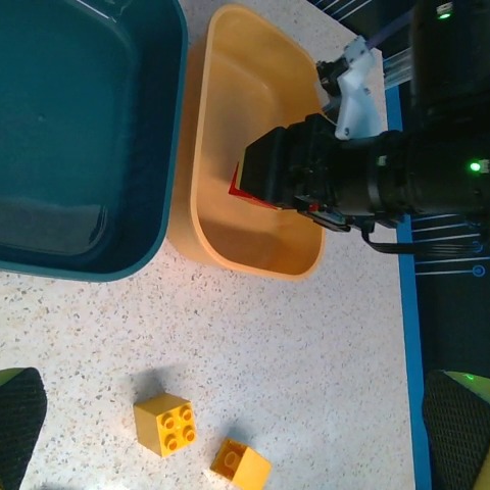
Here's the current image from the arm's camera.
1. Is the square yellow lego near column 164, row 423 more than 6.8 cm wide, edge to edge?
no
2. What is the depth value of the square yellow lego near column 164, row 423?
0.291 m
